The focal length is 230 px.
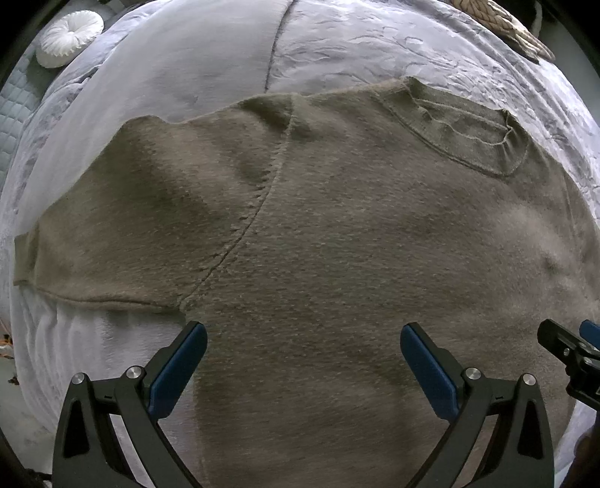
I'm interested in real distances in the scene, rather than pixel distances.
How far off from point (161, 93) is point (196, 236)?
0.202 meters

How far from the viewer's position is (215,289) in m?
0.125

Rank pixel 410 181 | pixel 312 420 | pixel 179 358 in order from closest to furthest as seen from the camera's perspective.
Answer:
pixel 179 358 < pixel 312 420 < pixel 410 181

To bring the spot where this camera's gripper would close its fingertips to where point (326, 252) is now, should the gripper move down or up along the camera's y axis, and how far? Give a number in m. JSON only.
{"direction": "up", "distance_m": 0.036}

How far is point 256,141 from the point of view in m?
0.143

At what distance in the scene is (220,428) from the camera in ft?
0.343

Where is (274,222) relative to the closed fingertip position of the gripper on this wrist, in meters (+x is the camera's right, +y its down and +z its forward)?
(-0.015, -0.053, 0.002)

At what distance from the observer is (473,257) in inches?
5.21

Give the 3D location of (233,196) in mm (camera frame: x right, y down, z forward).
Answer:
(-42, -35, 134)

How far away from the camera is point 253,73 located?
19.4 centimetres

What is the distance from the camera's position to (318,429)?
0.104 metres

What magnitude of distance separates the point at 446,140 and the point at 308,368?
0.195 m

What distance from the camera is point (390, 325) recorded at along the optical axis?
121 millimetres

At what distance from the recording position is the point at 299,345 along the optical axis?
0.118m

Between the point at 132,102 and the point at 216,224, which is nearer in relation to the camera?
the point at 216,224

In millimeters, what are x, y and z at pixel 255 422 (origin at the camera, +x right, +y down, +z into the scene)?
(-26, 96, 105)

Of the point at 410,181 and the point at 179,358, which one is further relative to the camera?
the point at 410,181

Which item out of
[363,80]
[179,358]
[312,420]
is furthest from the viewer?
[363,80]

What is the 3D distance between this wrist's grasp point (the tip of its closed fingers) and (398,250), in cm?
6.9

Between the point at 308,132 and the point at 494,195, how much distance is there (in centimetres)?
16.0

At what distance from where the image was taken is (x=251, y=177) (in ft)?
0.453

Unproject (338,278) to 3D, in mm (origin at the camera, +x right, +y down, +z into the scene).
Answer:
(20, 13, 126)

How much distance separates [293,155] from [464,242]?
13.2 centimetres

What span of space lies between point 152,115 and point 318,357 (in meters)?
0.270

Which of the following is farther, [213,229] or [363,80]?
[363,80]

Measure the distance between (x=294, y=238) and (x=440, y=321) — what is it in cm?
10.4

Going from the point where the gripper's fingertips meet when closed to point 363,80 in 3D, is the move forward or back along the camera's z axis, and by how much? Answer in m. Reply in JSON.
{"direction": "forward", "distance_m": 0.049}
